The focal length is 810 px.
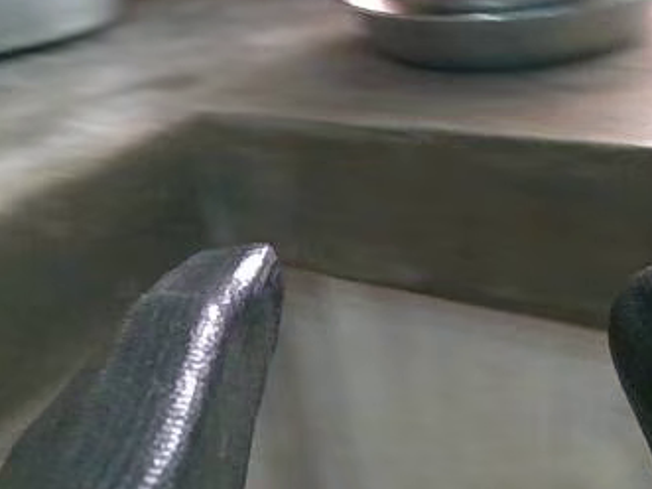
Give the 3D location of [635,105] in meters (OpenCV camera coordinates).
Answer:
(0.119, -0.053, 0.297)

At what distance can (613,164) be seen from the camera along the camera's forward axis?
266 mm

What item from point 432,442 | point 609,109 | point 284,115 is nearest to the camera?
point 609,109

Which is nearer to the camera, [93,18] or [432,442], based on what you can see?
[432,442]

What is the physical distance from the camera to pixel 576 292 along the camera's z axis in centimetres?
29.8

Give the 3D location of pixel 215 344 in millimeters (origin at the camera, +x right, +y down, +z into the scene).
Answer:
(-10, 9, 74)

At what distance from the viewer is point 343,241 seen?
0.352 meters

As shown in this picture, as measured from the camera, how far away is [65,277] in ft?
1.040

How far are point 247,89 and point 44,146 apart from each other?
95 millimetres

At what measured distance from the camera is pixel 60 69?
1.538 feet

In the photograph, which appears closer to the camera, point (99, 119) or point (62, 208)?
point (62, 208)

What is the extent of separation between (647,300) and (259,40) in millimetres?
410

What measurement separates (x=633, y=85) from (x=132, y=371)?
297mm

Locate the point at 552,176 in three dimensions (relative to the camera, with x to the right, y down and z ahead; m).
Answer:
(0.082, -0.024, 0.280)

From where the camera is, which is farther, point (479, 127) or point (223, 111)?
point (223, 111)

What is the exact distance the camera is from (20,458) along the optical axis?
6.5cm

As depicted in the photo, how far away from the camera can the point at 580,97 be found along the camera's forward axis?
0.312m

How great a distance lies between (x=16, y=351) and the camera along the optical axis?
0.999 ft

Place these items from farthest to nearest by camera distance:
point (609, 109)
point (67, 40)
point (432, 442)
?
point (67, 40) > point (432, 442) > point (609, 109)

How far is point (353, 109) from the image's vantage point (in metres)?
0.335

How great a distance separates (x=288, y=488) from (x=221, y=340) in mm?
423

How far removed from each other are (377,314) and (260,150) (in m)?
0.098

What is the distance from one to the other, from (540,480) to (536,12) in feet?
0.734
